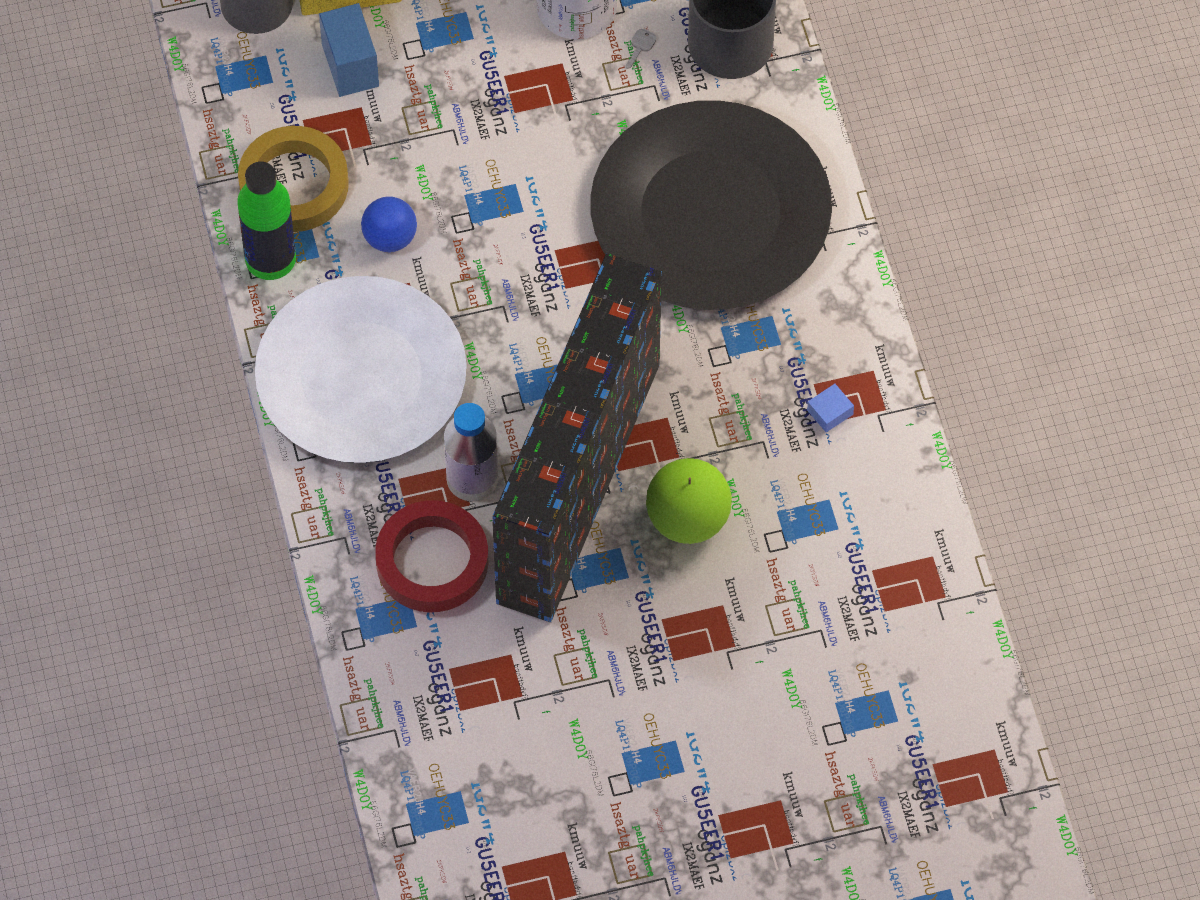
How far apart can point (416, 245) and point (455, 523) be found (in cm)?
32.8

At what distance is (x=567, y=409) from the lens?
15.227ft

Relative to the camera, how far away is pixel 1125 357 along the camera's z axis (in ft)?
18.496

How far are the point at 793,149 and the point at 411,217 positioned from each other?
39.8 cm

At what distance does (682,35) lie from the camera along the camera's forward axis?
16.595 feet

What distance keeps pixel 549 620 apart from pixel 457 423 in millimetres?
214

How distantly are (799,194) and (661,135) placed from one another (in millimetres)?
155

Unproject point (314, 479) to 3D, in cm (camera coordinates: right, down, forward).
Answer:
(-28.1, 2.9, 482.4)

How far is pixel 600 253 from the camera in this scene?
494.1cm

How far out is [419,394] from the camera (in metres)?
4.862

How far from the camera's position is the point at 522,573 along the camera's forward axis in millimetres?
4678

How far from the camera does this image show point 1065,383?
221.35 inches

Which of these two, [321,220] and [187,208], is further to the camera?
[187,208]

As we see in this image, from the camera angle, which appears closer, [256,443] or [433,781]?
[433,781]

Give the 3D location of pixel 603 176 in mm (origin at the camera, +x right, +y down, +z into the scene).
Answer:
(4, -277, 4963)

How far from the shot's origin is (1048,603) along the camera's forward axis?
549.5 cm

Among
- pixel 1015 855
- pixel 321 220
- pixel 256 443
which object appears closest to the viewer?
pixel 1015 855
